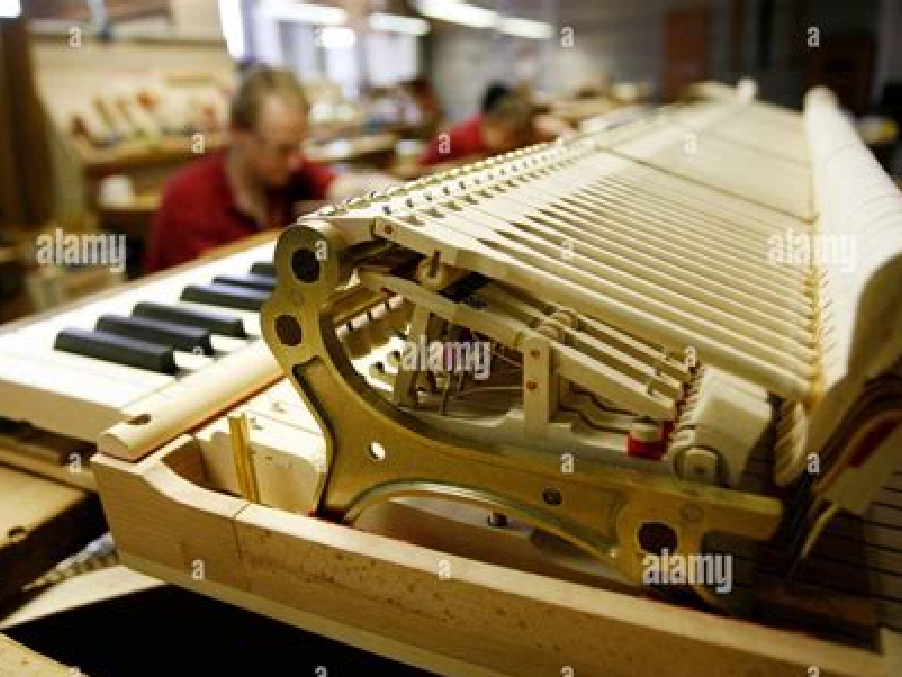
Kindly provide the distance between the piano key at x=70, y=363 and the surface at x=597, y=520.
Options: 26.8 centimeters | 37.7 centimeters
37.7 centimeters
Tell me the distance from the camera to the surface at x=88, y=608.
Options: 61.4 centimeters | 90.1 centimeters | 132.2 centimeters
61.4 centimeters
How far away from the viewer does the piano key at x=70, y=363 sit?
Options: 41.3 centimeters | 64.3 centimeters
64.3 centimeters
